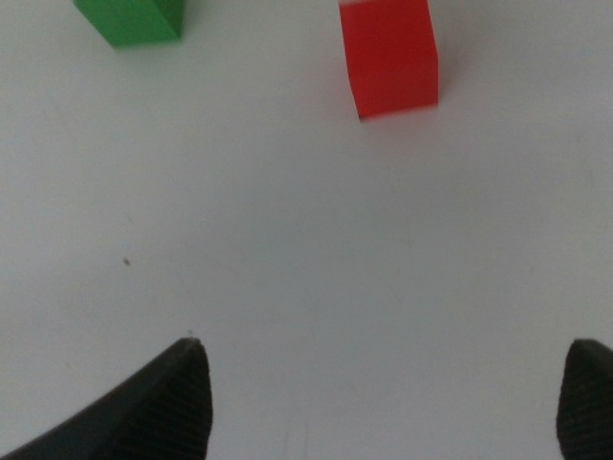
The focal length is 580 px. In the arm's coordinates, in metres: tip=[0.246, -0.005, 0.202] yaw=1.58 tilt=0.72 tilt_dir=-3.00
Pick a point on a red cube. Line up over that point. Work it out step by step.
Red cube: at (391, 49)
Going straight down, the gripper lands at: (406, 429)
Error right in the picture ≈ 0.000 m
Error up in the picture ≈ 0.195 m
Picture right, in the arm's axes = (cos(yaw), sin(yaw)) = (cos(1.58), sin(1.58)) = (-0.009, 1.000)
Picture up, in the arm's axes = (-sin(yaw), cos(yaw)) = (-1.000, -0.009)
Move = error right × picture right + error up × picture up = 0.000 × (-0.009, 1.000) + 0.195 × (-1.000, -0.009) = (-0.195, -0.002) m
Goal = tip + move = (0.246, -0.005) + (-0.195, -0.002) = (0.051, -0.007) m
Distance to move = √((-0.195)² + (-0.002)²) = 0.195 m
Lined up already (within 0.02 m)? 0.195 ≥ 0.02, so no
